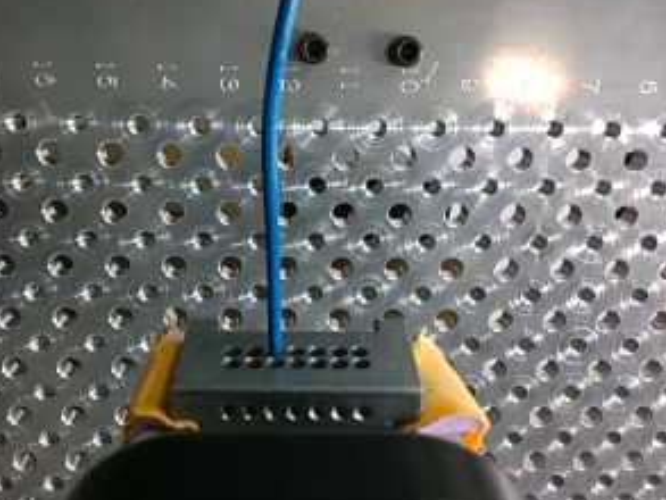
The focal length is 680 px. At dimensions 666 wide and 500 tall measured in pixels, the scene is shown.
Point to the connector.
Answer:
(296, 369)

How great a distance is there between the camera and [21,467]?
0.853 feet

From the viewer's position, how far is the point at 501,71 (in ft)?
0.764

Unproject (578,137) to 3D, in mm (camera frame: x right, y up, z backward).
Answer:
(83, 38, -242)

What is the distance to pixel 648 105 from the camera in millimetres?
241

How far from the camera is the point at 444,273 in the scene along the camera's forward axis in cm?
25.5

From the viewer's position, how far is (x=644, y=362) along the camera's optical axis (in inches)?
10.62

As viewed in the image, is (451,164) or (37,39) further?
(451,164)

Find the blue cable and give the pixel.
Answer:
(273,176)

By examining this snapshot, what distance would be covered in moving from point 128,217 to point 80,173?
0.070ft

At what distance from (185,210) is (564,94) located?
135mm

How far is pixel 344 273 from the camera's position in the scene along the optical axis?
0.824 ft

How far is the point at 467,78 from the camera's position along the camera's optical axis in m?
0.232

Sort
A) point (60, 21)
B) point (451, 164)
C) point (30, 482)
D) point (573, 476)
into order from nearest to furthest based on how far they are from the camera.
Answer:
point (60, 21) < point (451, 164) < point (30, 482) < point (573, 476)

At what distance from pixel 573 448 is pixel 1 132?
24.4cm

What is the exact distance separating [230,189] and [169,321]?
0.055 m

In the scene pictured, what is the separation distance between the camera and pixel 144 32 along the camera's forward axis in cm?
21.8

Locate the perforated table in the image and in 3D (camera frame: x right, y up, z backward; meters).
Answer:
(601, 253), at (0.096, -0.001, -0.255)

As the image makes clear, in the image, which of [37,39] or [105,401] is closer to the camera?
[37,39]

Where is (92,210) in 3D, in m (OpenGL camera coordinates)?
(-0.084, 0.014, -0.233)
